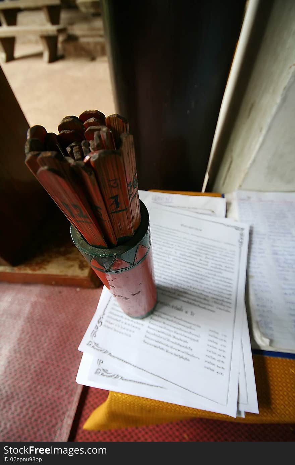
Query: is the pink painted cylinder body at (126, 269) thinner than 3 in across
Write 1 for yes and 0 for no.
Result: 1
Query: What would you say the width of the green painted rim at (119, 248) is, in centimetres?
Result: 7.1 cm
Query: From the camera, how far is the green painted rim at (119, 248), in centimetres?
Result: 24.6 cm
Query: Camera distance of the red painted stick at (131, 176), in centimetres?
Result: 21.6 cm
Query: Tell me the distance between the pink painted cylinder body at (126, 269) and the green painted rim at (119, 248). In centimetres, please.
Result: 3.0 cm
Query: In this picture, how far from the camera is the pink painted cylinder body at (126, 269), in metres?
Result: 0.265 m
